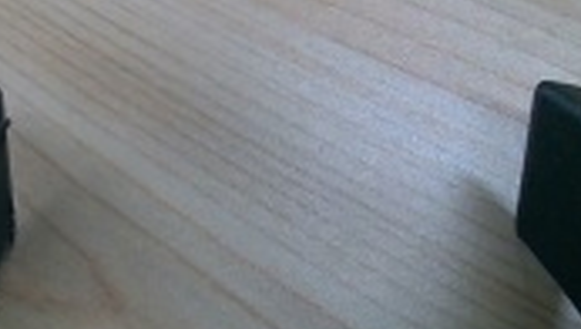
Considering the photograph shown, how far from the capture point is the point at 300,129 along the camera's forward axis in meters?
0.11

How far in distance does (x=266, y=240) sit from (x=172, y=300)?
0.62 inches

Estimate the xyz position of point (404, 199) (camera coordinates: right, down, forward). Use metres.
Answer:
(0.016, 0.005, 0.111)

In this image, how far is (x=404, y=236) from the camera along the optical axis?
10.9 cm

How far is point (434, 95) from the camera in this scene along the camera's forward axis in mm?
118

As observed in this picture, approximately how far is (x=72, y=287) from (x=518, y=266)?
62 mm

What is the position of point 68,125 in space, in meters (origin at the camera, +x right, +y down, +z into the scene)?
(-0.034, -0.006, 0.110)

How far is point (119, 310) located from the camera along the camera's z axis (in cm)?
10.0

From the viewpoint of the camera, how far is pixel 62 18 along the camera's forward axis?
0.383 feet

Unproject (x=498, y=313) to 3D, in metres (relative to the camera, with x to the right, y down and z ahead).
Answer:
(0.028, 0.020, 0.106)

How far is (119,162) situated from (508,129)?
2.36 inches

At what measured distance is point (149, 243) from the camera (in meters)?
0.10

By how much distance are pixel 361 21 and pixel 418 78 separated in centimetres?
1.4

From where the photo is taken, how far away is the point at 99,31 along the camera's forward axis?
0.12 meters

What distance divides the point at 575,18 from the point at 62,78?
8.6 cm

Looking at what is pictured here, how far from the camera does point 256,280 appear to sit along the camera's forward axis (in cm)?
10.4

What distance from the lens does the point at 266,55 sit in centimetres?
11.8
